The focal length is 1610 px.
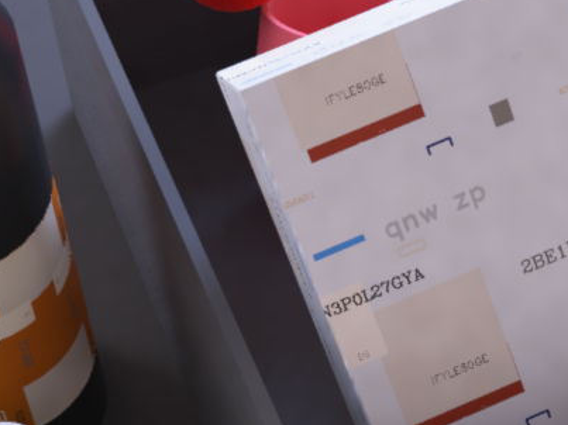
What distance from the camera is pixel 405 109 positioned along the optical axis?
0.550 m

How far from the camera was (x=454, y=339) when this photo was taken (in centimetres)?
56.9

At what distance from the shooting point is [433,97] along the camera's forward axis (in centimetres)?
55.1

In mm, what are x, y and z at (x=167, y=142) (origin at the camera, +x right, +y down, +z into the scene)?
(-62, -37, 862)

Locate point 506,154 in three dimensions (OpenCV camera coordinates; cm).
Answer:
(7.7, -2.0, 55.9)

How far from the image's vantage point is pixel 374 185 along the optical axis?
21.79 inches

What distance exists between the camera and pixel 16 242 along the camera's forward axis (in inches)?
24.51

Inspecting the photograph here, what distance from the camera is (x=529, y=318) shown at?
57.2cm

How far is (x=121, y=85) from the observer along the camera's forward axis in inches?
25.88

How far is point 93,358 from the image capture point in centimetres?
72.9

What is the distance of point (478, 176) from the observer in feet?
1.834
